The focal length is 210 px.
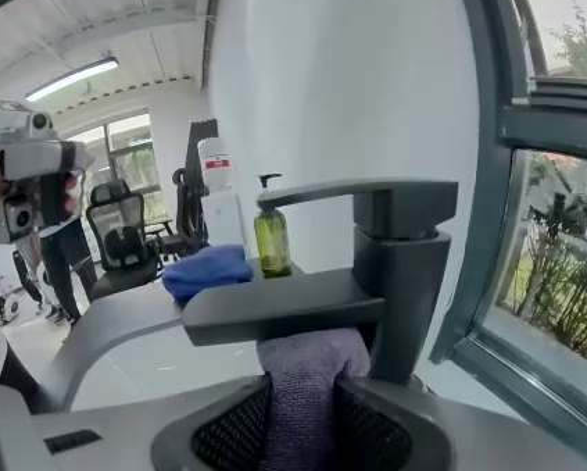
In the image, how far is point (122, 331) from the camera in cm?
27.4

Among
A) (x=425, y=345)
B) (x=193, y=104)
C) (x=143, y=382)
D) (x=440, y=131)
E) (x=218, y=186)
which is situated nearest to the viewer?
(x=143, y=382)

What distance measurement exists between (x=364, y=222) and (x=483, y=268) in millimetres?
520

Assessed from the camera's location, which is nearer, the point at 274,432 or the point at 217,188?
the point at 274,432

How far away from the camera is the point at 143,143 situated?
3485 millimetres

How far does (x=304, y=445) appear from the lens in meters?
0.07

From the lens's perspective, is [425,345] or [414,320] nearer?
[414,320]

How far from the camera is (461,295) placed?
1.309 ft

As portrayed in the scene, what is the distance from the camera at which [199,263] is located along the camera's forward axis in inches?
14.28

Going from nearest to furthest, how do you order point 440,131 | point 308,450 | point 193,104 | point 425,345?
point 308,450 < point 440,131 < point 425,345 < point 193,104

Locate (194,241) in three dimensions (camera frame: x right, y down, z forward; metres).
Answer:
(-1.020, 0.036, 2.081)

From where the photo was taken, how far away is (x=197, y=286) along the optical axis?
34.1 centimetres

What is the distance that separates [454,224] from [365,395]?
1.312 ft

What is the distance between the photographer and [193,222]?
2.09 meters

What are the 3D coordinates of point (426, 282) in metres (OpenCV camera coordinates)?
(0.071, 0.023, 0.097)

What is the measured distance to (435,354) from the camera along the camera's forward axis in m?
0.45

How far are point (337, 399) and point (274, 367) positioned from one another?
3.7 cm

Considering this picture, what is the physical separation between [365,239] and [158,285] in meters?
0.47

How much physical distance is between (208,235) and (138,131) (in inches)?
131.65

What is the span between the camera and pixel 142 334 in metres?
0.27

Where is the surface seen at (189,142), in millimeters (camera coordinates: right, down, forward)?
(-1220, -1129, 2325)

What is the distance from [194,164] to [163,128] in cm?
180.5

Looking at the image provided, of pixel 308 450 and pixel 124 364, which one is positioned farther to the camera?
pixel 124 364
